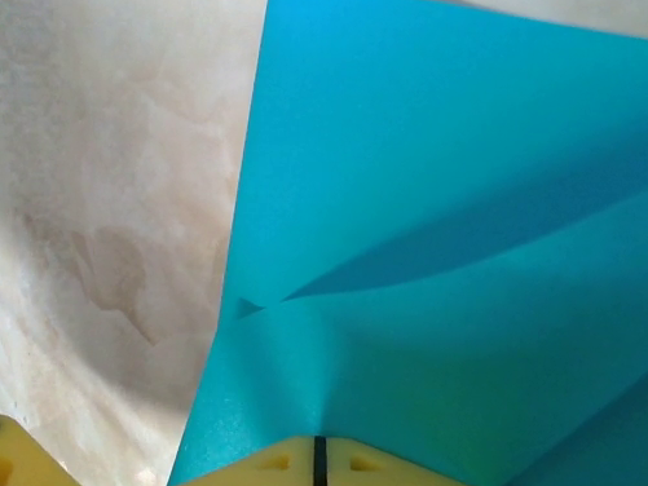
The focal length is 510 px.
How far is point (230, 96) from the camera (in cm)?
9.2
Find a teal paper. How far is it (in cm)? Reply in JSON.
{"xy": [480, 274], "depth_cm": 6.6}
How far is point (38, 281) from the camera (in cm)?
17.5
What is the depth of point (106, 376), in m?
0.155
